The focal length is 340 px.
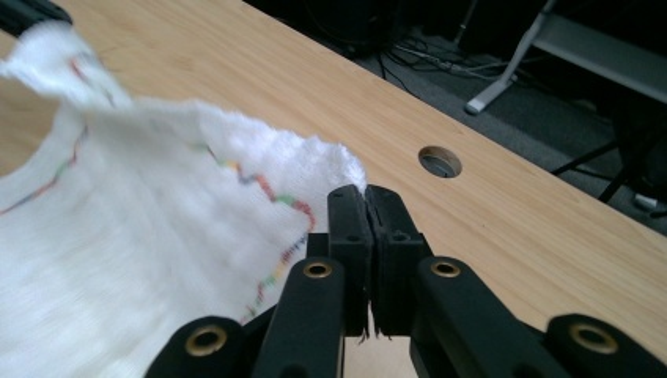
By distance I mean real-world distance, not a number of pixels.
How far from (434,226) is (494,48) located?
1992 mm

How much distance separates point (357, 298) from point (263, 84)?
1.266 feet

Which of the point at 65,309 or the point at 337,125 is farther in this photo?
the point at 337,125

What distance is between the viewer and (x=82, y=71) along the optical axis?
0.207 m

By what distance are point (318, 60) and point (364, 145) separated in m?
0.174

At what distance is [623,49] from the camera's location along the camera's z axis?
1559 mm

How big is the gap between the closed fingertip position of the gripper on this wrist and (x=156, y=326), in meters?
0.189

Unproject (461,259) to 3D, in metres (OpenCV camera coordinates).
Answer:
(0.113, 0.062, 0.300)

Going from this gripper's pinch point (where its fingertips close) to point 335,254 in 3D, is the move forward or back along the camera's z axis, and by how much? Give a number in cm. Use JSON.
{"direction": "back", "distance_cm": 3.6}

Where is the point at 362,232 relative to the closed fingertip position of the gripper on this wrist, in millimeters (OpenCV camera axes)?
(-2, 4, -32)

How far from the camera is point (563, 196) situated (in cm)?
37.4

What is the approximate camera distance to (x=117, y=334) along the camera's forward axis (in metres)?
0.221

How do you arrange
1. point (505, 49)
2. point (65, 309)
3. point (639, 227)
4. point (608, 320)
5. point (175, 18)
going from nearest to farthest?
point (65, 309), point (608, 320), point (639, 227), point (175, 18), point (505, 49)

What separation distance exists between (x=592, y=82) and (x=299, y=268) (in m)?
2.267

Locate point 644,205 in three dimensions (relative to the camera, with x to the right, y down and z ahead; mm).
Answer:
(1281, 69, 1397)

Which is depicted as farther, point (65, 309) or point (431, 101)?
point (431, 101)

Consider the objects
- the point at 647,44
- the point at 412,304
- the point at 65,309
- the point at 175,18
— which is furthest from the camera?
the point at 647,44

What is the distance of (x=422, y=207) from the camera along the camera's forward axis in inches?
13.05

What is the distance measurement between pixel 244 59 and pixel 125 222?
28.1 cm

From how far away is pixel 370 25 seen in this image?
1621 millimetres

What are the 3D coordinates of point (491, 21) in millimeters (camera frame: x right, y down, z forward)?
(861, -908, 1843)

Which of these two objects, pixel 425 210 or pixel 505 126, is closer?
pixel 425 210

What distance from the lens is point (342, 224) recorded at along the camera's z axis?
3.32 inches

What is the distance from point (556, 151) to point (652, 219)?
1.435ft

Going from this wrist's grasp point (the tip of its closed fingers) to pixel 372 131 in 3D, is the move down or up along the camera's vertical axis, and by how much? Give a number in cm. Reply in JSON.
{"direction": "up", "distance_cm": 7.2}

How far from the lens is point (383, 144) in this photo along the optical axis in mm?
383

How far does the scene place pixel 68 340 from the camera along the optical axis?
21.4 cm
